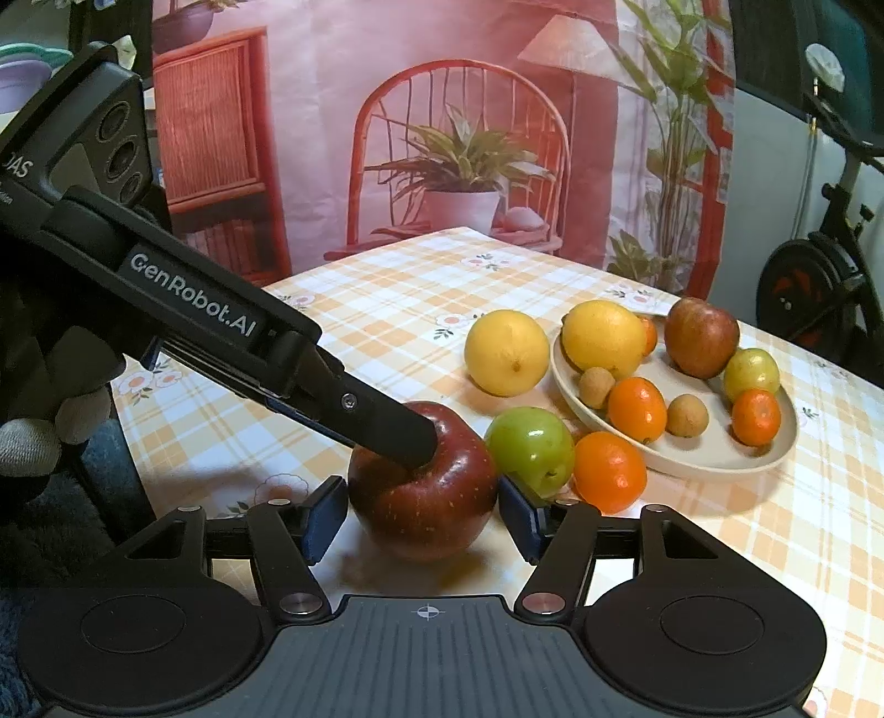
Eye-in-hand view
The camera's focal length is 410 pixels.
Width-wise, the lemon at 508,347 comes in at 5.4 centimeters.
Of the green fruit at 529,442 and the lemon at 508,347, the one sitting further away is the lemon.
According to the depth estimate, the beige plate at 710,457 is 20.9 centimeters from the camera.
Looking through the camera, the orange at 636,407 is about 21.3 centimeters away.
